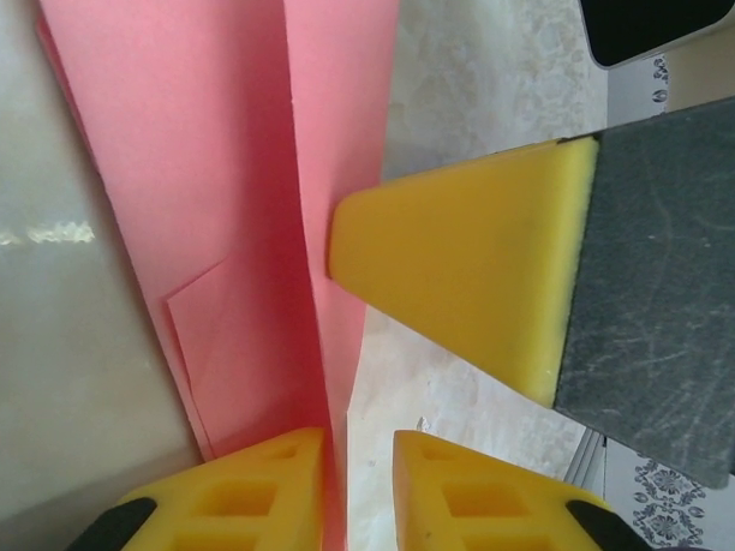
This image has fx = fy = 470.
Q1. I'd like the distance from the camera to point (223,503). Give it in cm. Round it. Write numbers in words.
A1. Seven centimetres.

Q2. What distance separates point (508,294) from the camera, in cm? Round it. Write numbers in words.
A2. Six centimetres.

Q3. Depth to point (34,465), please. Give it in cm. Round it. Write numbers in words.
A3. Six centimetres.

